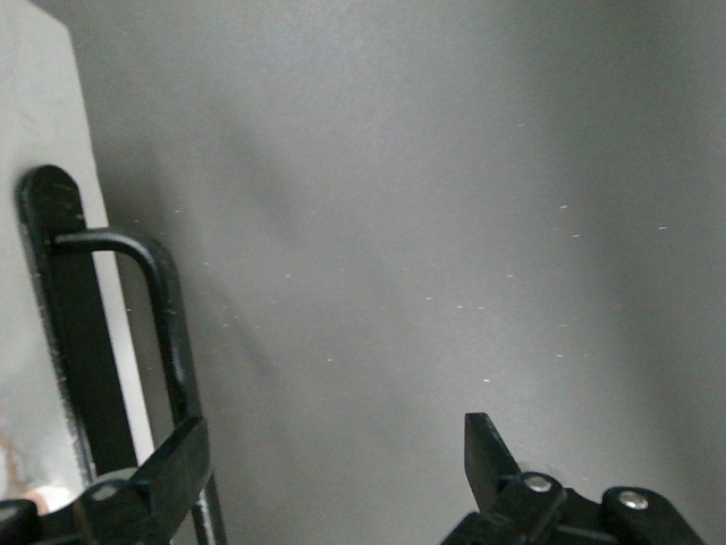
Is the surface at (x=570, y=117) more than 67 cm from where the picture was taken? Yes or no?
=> No
